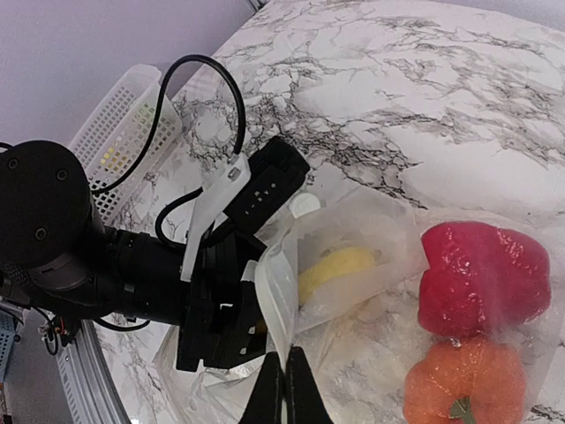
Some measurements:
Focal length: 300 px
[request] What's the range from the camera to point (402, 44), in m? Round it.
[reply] Around 0.33 meters.
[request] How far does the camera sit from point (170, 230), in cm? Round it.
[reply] The camera is 38 centimeters from point (170, 230).
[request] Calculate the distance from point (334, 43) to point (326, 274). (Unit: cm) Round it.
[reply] They're about 34 centimeters apart.
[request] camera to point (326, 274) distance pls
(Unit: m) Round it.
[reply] It's about 0.23 meters away.
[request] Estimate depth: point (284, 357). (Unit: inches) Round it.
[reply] Maybe 3 inches.
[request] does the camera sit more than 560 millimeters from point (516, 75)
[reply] no
